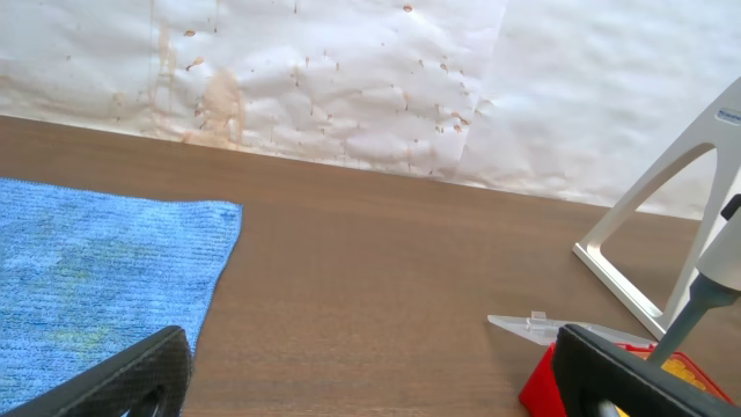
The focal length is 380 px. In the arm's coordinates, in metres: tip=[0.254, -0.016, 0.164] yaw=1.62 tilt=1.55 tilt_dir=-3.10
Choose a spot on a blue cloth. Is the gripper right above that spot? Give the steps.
Blue cloth: pixel (114, 258)
Where the gripper would land: below the image
Offset right in the image: about -0.205 m
Offset up in the image: about 0.191 m
Image right, in the arm's axes = (cos(yaw), sin(yaw)) = (cos(1.62), sin(1.62)) = (-0.049, 0.999)
Image up, in the arm's axes = (-sin(yaw), cos(yaw)) = (-0.999, -0.049)
Move = offset right * image right + offset up * image up = -0.205 * (-0.049, 0.999) + 0.191 * (-0.999, -0.049) = (-0.181, -0.214) m
Target = tip + move = (0.254, -0.016) + (-0.181, -0.214) = (0.073, -0.230) m
Distance to move = sqrt((-0.181)^2 + (-0.214)^2) = 0.280 m
Lined up (within 0.02 m)? 0.280 >= 0.02, so no
